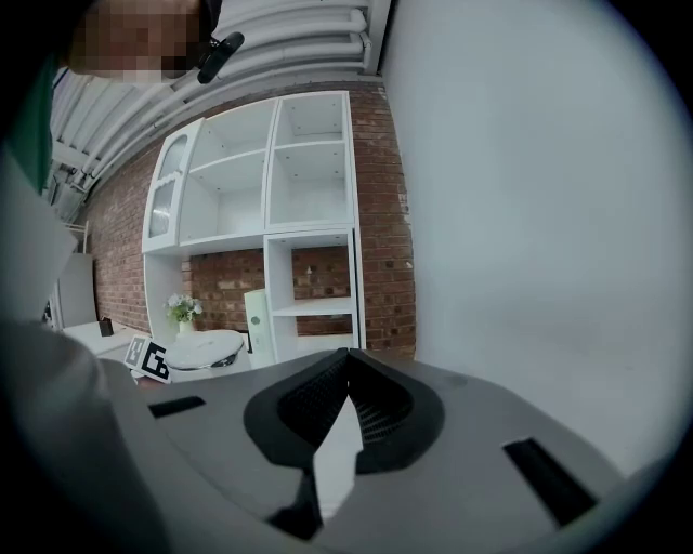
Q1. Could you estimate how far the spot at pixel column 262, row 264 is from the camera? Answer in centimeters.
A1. 79.4 centimeters

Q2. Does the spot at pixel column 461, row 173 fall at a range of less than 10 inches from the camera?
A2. no

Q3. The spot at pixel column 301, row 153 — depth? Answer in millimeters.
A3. 526 millimeters

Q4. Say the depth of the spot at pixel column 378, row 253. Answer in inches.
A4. 32.3 inches

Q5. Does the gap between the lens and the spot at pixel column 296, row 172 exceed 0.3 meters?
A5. yes

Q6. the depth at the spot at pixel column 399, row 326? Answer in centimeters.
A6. 82.2 centimeters

